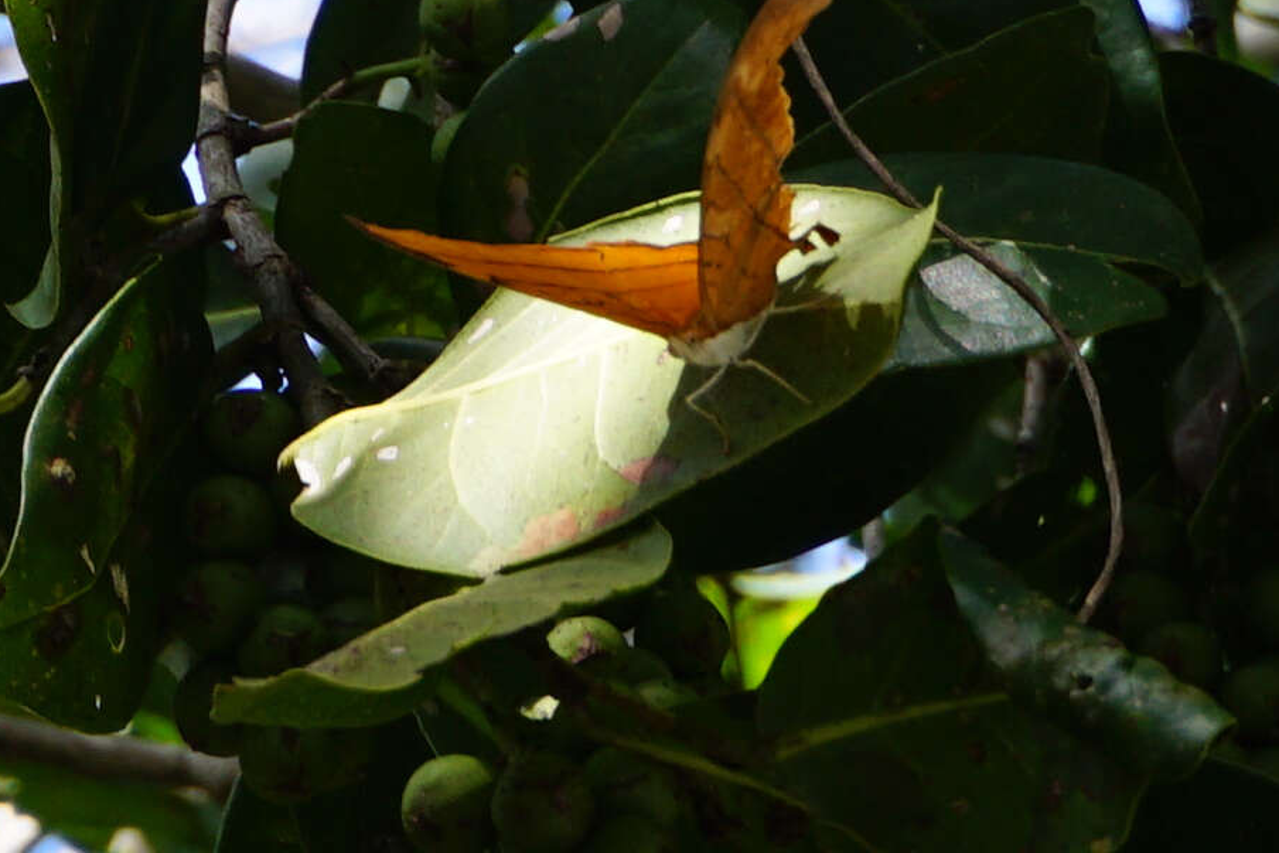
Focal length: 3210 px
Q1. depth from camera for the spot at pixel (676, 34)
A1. 37.5 centimetres.

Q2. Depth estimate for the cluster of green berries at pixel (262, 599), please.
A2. That's 34.2 centimetres.

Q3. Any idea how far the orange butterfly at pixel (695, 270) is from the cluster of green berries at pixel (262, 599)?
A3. Roughly 6.5 centimetres.

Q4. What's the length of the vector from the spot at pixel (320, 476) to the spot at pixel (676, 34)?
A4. I'd say 7.9 centimetres.

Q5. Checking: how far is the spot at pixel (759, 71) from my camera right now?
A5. Around 30.6 centimetres.

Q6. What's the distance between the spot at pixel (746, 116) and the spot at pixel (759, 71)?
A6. roughly 0.5 centimetres

